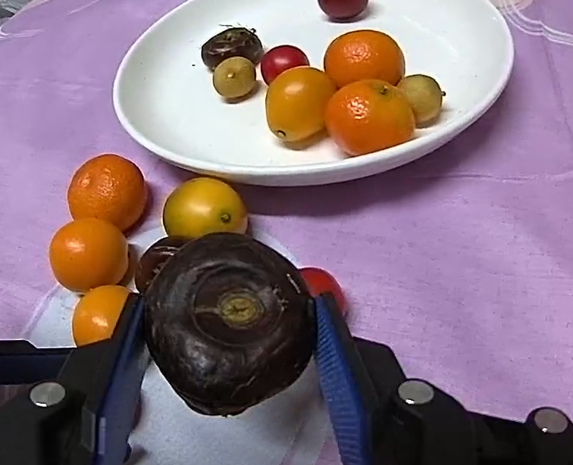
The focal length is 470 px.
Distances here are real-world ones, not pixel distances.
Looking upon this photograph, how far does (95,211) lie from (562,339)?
221 millimetres

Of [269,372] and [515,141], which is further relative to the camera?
[515,141]

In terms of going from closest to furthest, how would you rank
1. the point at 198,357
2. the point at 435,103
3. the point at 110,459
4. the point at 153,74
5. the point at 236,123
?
1. the point at 110,459
2. the point at 198,357
3. the point at 435,103
4. the point at 236,123
5. the point at 153,74

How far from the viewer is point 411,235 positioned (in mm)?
206

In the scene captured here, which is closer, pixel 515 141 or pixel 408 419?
pixel 408 419

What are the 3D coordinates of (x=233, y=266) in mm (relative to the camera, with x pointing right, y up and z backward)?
(-13, -8, -115)

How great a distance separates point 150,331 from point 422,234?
13.7cm

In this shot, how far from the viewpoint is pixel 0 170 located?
0.295 metres

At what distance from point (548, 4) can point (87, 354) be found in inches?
15.06

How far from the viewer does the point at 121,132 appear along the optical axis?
0.295 m

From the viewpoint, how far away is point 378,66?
22.7 cm

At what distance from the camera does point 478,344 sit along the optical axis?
0.551 feet

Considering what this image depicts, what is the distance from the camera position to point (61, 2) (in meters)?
0.493

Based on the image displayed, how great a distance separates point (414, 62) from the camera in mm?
278

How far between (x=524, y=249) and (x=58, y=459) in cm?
19.1

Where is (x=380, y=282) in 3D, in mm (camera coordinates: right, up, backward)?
(40, -22, -194)

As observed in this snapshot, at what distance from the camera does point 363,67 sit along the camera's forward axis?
22.7cm
